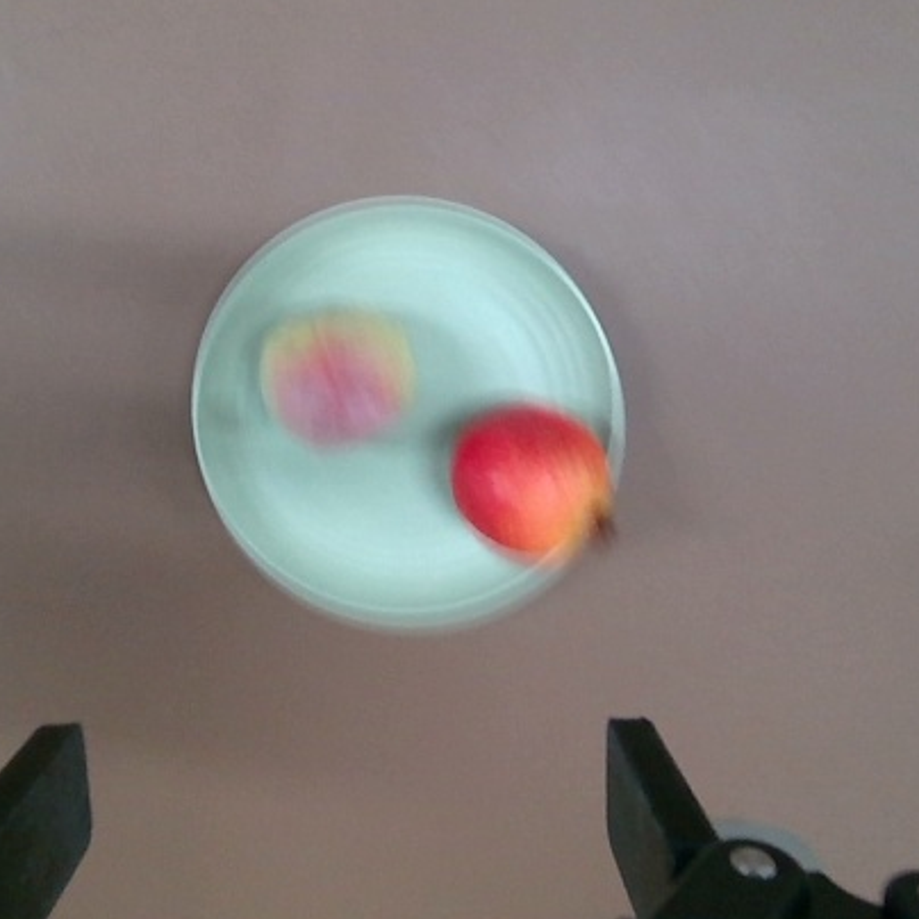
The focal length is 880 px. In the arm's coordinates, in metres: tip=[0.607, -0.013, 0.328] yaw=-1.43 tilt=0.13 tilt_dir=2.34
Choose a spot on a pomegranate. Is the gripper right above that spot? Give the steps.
Pomegranate: pixel (528, 467)
Going straight down, the gripper lands at: (442, 410)
Offset right in the image ≈ 0.045 m
Offset up in the image ≈ -0.016 m
Image right, in the arm's axes = (cos(yaw), sin(yaw)) = (cos(-1.43), sin(-1.43)) = (0.140, -0.990)
Image up, in the arm's axes = (-sin(yaw), cos(yaw)) = (0.990, 0.140)
Move = offset right * image right + offset up * image up = 0.045 * (0.140, -0.990) + (-0.016) * (0.990, 0.140) = (-0.010, -0.047) m
New position = tip + move = (0.607, -0.013) + (-0.010, -0.047) = (0.597, -0.060) m
Length of the move = sqrt((-0.010)^2 + (-0.047)^2) = 0.048 m
Lined up (within 0.02 m)? 0.048 >= 0.02, so no
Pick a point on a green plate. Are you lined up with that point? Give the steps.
Green plate: pixel (358, 526)
Going straight down, the gripper lands at: (442, 410)
Offset right in the image ≈ -0.047 m
Offset up in the image ≈ -0.066 m
Image right, in the arm's axes = (cos(yaw), sin(yaw)) = (cos(-1.43), sin(-1.43)) = (0.140, -0.990)
Image up, in the arm's axes = (-sin(yaw), cos(yaw)) = (0.990, 0.140)
Move = offset right * image right + offset up * image up = -0.047 * (0.140, -0.990) + (-0.066) * (0.990, 0.140) = (-0.072, 0.037) m
New position = tip + move = (0.607, -0.013) + (-0.072, 0.037) = (0.535, 0.024) m
Length of the move = sqrt((-0.072)^2 + 0.037^2) = 0.081 m
Lined up (within 0.02 m)? 0.081 >= 0.02, so no
